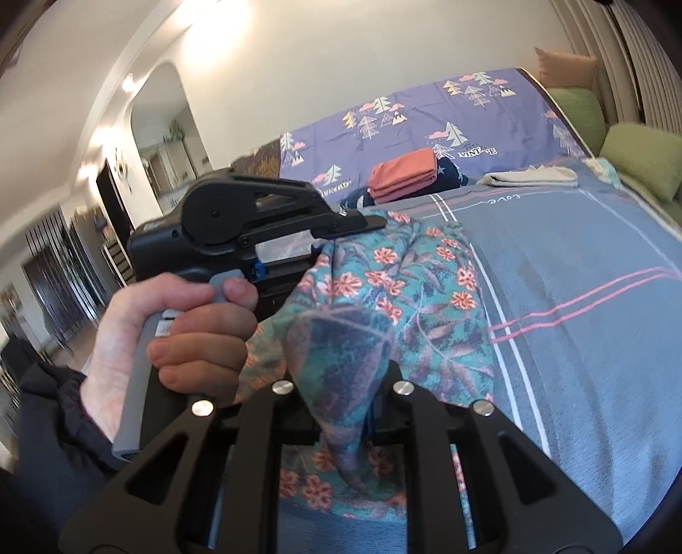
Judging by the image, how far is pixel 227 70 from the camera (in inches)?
52.97

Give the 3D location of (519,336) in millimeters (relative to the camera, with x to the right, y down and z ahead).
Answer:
(123, 46, 146)

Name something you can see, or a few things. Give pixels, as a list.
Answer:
- floral garment (409, 298)
- bed (597, 256)

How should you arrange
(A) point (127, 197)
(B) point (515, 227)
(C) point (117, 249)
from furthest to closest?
(C) point (117, 249) → (A) point (127, 197) → (B) point (515, 227)

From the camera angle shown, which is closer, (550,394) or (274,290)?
(550,394)

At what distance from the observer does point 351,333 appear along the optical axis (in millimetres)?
74

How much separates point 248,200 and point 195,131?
405.7 centimetres

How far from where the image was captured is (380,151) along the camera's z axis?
1.086 meters

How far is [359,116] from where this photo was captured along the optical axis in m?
1.230

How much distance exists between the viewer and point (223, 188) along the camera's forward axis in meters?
0.130

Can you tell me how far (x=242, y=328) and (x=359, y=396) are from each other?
84mm

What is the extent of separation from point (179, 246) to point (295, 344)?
4.03 inches

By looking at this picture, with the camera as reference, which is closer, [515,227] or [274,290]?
[274,290]

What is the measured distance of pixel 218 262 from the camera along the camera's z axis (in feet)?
0.477

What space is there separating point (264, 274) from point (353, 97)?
1.477m

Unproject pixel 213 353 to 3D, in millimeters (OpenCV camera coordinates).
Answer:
(-61, 40, 109)

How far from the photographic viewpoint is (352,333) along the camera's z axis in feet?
0.244

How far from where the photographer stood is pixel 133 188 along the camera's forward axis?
2.335m
